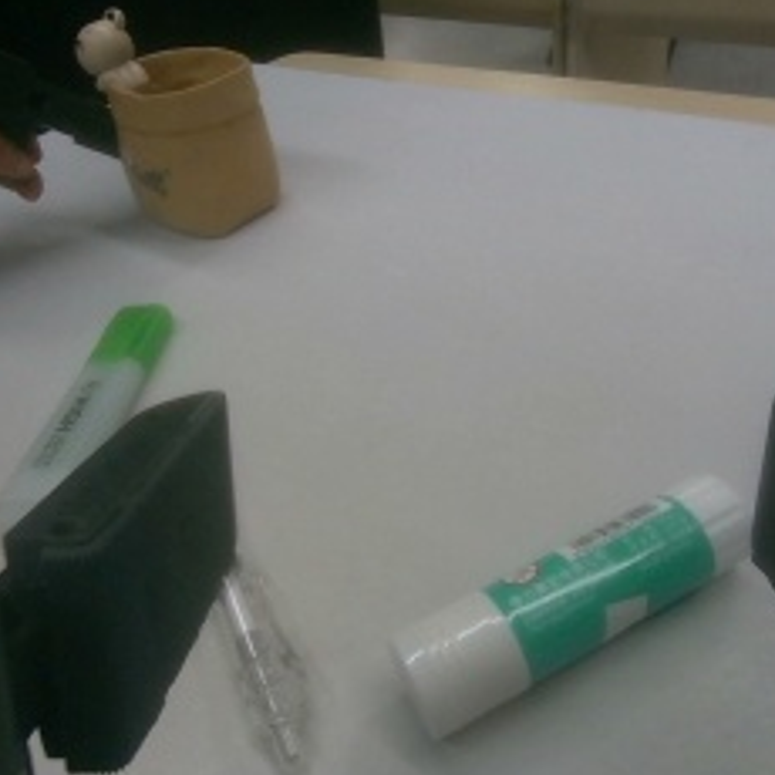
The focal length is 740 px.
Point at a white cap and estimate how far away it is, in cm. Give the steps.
Location: (459, 658)
Edge pixels: (412, 689), (509, 635)
Apparent size = sqrt((509 - 412)^2 + (689 - 635)^2) = 111 px
Physical size ≈ 2.5 cm
Depth = focal length * physical size / apparent size = 740 * 2.5 / 111 = 16.7 cm
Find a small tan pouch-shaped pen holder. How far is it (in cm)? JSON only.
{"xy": [197, 149], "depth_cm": 36.5}
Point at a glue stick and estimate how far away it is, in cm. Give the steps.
Location: (530, 625)
Edge pixels: (409, 692), (739, 502)
Apparent size = sqrt((739 - 409)^2 + (692 - 502)^2) = 381 px
Physical size ≈ 9.5 cm
Depth = focal length * physical size / apparent size = 740 * 9.5 / 381 = 18.5 cm
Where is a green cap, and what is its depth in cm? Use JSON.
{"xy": [136, 331], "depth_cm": 30.2}
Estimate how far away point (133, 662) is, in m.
0.069
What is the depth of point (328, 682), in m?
0.188
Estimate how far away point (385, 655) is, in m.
0.193
